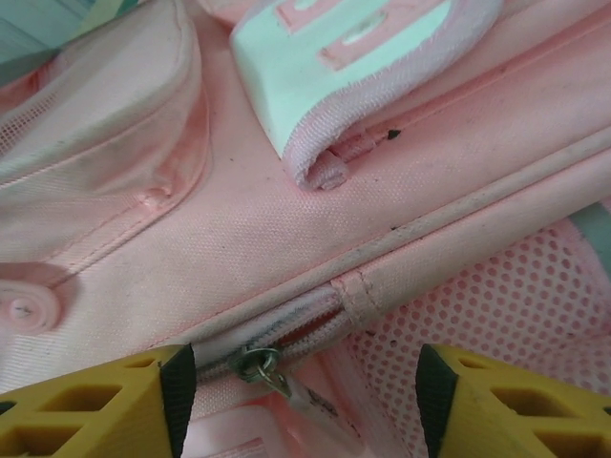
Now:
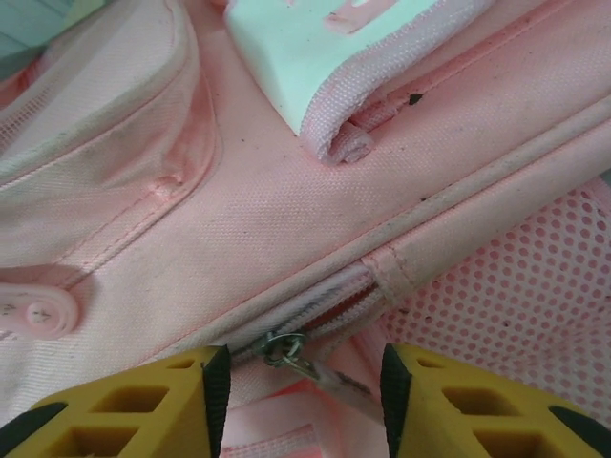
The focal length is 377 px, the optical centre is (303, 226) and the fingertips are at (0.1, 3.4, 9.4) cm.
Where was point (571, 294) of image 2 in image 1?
[534, 328]
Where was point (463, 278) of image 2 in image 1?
[430, 305]
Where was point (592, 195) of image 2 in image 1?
[559, 233]
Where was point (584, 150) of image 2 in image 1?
[547, 193]
